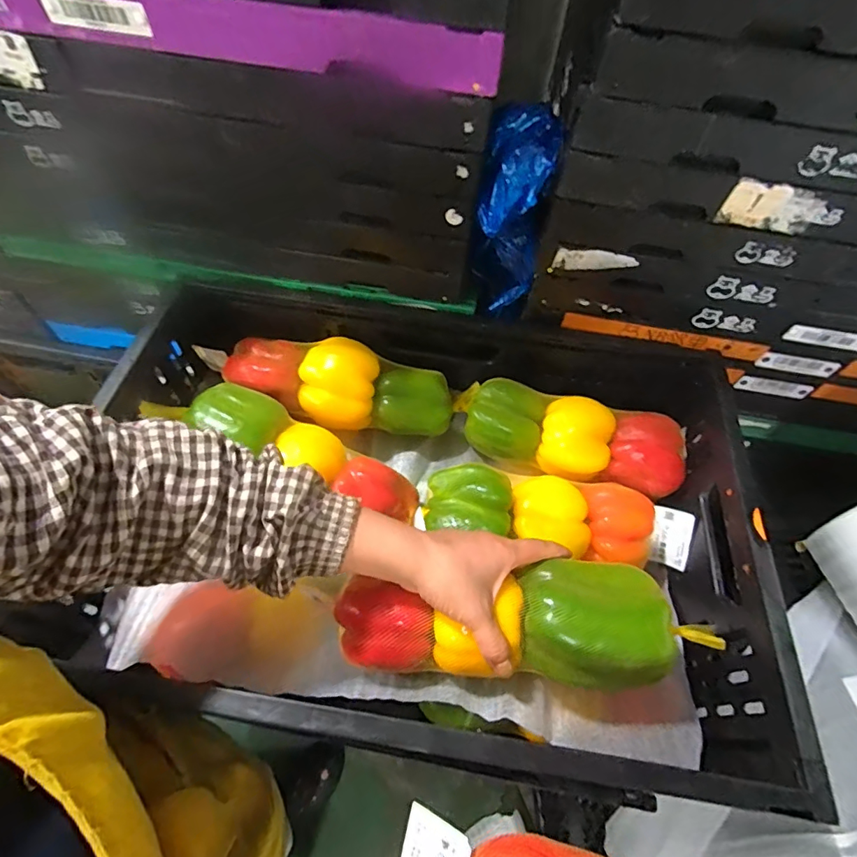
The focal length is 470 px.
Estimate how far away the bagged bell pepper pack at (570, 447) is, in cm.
53.5
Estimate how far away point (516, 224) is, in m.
0.425
